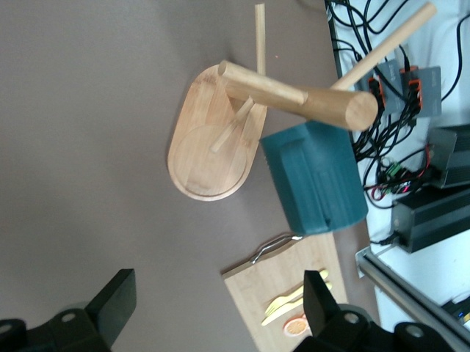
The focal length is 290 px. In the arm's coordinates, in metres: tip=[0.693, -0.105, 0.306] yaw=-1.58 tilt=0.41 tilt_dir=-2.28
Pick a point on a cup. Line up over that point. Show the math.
Cup: pixel (316, 180)
Where the gripper would land: (167, 156)
Offset right in the image ≈ 0.099 m
Offset up in the image ≈ 0.033 m, after correcting for the viewing angle (in raw pixels, the point is below the landing spot)
Image right, in the arm's axes = (cos(yaw), sin(yaw)) = (cos(-1.58), sin(-1.58)) = (-0.009, -1.000)
Image up, in the arm's axes = (-sin(yaw), cos(yaw)) = (1.000, -0.009)
Move = offset right × image right + offset up × image up = 0.099 × (-0.009, -1.000) + 0.033 × (1.000, -0.009) = (0.032, -0.099) m
Goal = tip + move = (0.693, -0.105) + (0.032, -0.099) = (0.725, -0.204) m
Length of the move = √(0.032² + (-0.099)²) = 0.104 m
Already lined up (within 0.02 m)? 0.104 ≥ 0.02, so no
